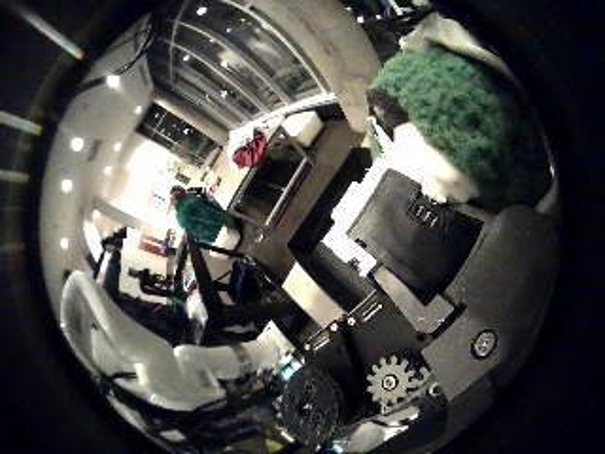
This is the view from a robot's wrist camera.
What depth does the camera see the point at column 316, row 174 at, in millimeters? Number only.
1584
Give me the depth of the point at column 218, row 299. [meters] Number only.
0.558
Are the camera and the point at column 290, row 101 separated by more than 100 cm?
Yes
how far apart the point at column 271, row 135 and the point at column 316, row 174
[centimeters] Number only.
66.3
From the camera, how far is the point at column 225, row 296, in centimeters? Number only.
186.4
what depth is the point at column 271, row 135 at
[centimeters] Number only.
119.1
